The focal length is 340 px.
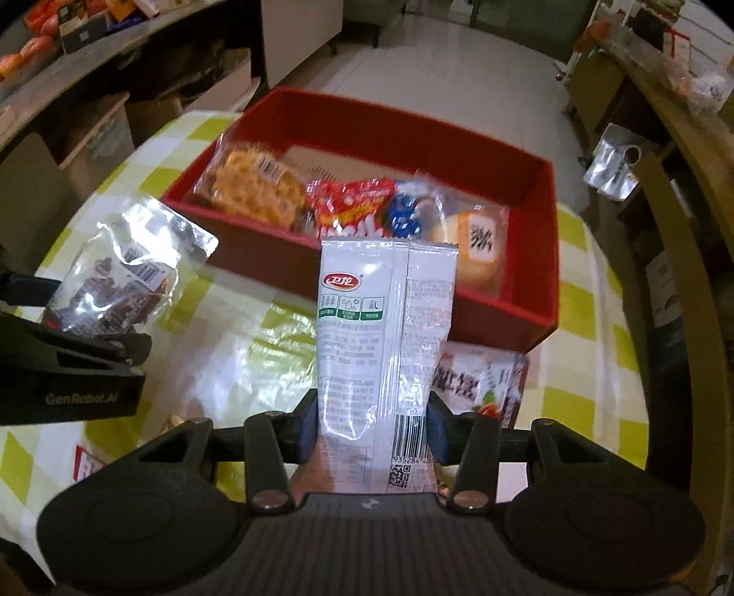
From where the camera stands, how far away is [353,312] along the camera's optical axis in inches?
5.45

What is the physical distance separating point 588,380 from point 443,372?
138 mm

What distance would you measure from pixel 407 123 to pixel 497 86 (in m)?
1.15

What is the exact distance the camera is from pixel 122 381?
0.11 m

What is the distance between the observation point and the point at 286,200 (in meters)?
0.26

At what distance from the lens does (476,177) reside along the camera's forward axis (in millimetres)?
308

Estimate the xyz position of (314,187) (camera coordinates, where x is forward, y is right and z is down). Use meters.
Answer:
(0.275, -0.048, -0.111)

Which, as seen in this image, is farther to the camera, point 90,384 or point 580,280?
point 580,280

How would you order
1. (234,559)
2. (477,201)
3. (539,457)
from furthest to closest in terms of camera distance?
(477,201), (539,457), (234,559)

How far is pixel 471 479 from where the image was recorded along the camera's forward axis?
0.06 meters

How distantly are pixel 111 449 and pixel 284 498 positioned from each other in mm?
230

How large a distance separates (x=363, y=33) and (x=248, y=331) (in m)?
1.57

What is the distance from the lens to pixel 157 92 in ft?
1.54

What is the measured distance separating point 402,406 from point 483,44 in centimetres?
204.3

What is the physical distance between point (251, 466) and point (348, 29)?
1.72 m

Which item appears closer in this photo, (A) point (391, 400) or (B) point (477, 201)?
(A) point (391, 400)

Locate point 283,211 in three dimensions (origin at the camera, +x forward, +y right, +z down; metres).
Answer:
(0.255, -0.069, -0.084)

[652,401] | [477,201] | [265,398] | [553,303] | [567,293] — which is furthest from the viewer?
[652,401]

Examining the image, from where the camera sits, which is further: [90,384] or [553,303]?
[553,303]

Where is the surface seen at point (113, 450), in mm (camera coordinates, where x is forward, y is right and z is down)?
(186, -193, 100)

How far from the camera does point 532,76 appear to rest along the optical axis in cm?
119.2

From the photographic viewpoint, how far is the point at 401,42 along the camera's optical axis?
117.3 cm

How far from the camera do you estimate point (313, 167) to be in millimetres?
319
